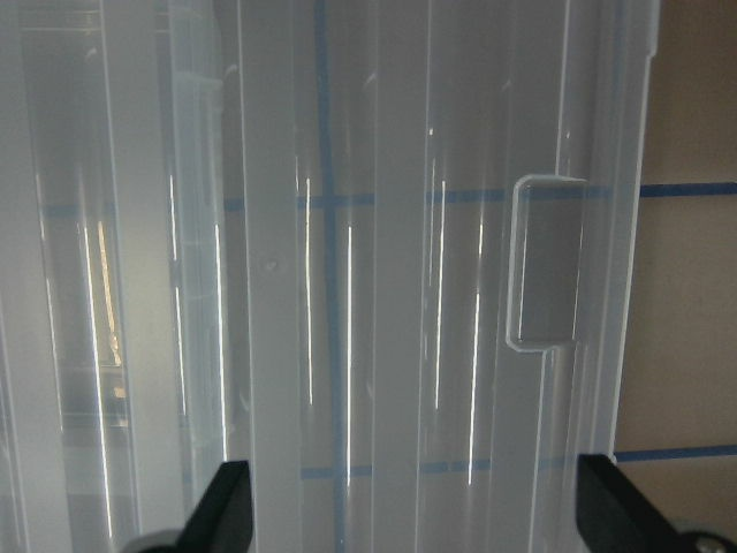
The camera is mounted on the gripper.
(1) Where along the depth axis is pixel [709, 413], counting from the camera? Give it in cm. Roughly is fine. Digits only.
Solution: 47
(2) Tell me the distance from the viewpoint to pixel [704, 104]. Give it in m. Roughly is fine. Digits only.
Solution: 0.42
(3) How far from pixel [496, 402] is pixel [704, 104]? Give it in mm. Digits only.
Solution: 293
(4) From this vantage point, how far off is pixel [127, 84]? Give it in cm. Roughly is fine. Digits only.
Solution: 39
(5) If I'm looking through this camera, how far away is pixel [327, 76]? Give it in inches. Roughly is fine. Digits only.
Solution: 16
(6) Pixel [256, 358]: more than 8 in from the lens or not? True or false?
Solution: True
